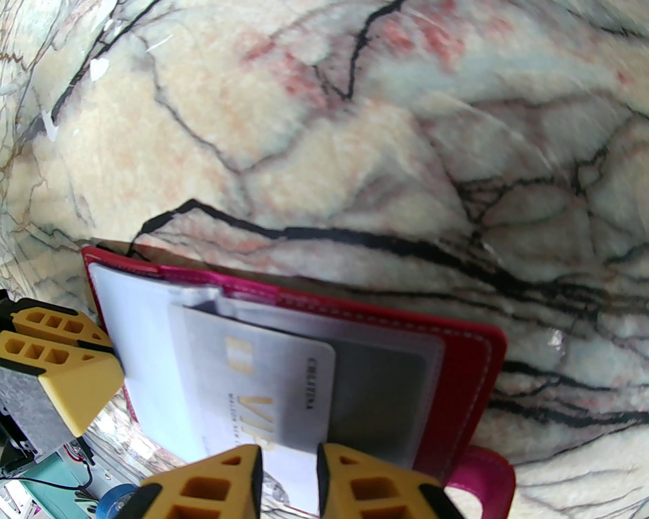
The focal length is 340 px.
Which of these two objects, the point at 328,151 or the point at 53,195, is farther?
the point at 53,195

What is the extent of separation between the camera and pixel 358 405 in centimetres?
8.1

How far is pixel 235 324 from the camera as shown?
0.091 meters

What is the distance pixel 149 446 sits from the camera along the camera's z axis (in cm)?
17.8

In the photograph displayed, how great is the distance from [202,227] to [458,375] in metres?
0.079

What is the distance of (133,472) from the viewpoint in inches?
9.17

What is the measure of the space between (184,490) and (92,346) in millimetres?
98

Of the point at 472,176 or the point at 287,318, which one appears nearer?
the point at 472,176

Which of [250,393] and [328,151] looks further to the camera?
[250,393]

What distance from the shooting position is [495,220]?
2.38 inches

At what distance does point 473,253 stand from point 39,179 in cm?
20.8

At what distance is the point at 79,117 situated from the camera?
11.5 centimetres

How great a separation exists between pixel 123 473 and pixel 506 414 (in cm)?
33.8

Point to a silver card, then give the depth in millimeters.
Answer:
(264, 375), 91 millimeters

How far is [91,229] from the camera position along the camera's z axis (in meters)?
0.130

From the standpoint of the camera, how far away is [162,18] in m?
0.081

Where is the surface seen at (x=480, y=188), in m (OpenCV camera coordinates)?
(0.038, -0.015, 0.060)

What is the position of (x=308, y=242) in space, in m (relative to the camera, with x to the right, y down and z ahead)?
(0.004, -0.005, 0.083)
